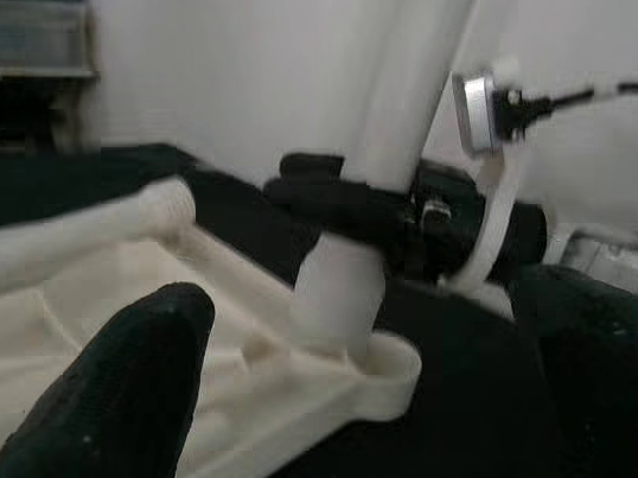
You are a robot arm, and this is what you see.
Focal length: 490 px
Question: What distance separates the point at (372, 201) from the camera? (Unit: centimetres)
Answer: 24.7

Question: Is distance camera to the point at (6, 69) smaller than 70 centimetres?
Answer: no

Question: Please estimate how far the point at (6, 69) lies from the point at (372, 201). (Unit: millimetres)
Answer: 1032

